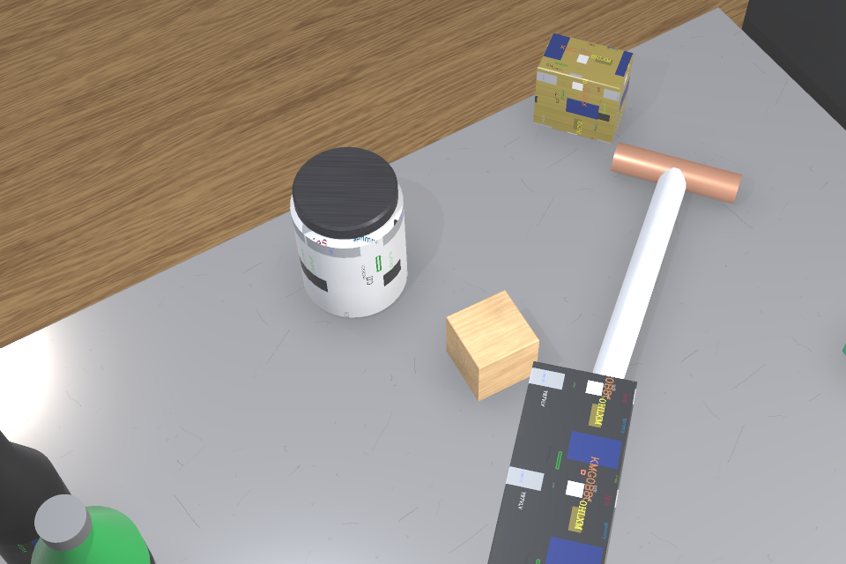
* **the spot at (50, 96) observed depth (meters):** 2.159
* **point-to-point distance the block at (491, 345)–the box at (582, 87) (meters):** 0.267
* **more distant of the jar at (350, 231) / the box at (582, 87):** box
